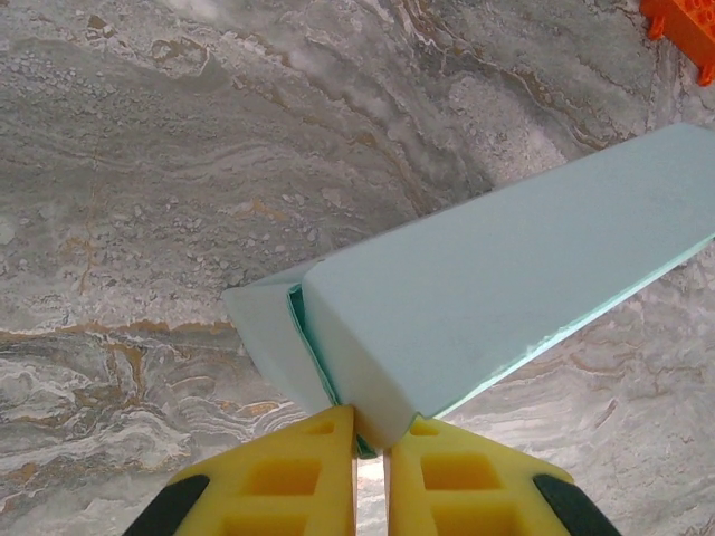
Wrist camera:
Q1. In the direction the fingers point, how far is the orange toy brick at pixel (686, 21) ahead of the jaws?
Options: 28.4 cm | 15.9 cm
A1. 28.4 cm

Q2. In this picture, the orange toy brick at pixel (686, 21) is left of the gripper or right?
Options: right | left
A2. right

